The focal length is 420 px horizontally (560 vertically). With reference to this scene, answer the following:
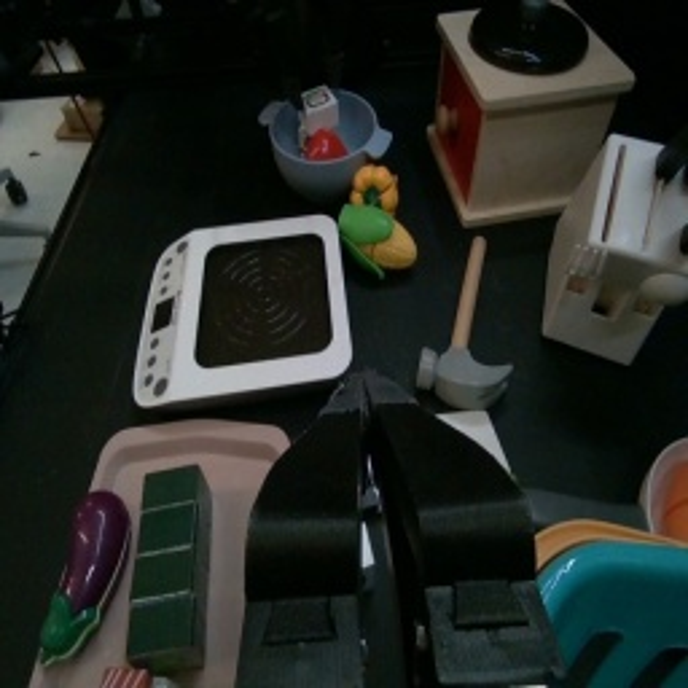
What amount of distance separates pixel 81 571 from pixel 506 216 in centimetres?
43.7

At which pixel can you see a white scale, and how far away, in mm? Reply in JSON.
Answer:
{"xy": [251, 305], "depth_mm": 369}

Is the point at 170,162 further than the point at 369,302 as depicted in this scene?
Yes

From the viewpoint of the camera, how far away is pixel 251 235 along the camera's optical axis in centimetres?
40.9

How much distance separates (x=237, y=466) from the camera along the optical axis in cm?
32.5

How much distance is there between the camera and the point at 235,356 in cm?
34.2

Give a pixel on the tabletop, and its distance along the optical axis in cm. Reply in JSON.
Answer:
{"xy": [162, 192], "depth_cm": 50.3}

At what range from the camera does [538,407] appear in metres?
0.341

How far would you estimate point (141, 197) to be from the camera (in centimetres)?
50.0

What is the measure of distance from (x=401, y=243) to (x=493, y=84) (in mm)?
133

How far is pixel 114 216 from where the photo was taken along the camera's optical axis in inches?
19.05

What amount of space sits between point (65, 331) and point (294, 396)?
0.232 metres

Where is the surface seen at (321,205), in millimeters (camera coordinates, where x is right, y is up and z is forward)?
(-28, 113, 467)

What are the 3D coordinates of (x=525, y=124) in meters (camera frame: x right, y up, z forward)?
(0.167, 0.152, 0.391)

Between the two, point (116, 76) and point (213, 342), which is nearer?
point (213, 342)

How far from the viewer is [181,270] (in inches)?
15.25

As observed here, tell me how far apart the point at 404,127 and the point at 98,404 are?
17.00 inches

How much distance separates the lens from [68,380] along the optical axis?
1.210ft

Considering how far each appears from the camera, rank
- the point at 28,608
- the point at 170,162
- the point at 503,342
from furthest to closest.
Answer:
1. the point at 170,162
2. the point at 503,342
3. the point at 28,608
